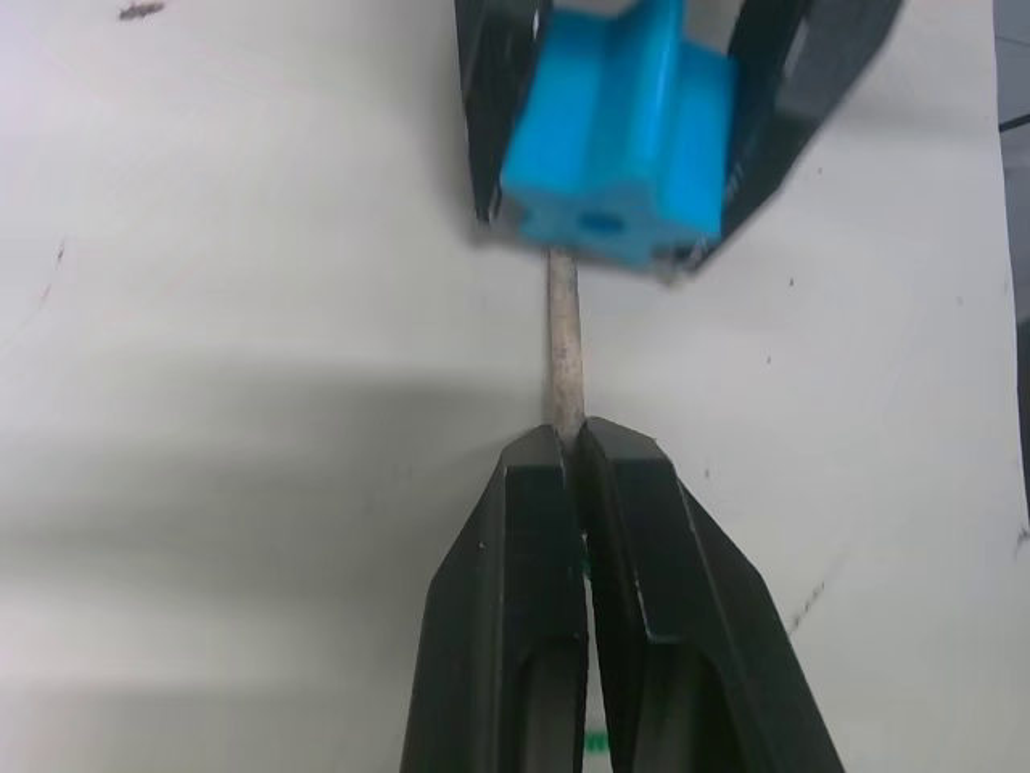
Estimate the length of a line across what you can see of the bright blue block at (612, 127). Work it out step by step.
Physical size: about 3.0 cm
Opposite edges: (519, 119), (728, 139)
Size in pixels = sqrt((728 - 519)^2 + (139 - 119)^2) = 210 px
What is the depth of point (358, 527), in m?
0.097
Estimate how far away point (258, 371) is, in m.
0.100
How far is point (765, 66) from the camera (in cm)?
8.5
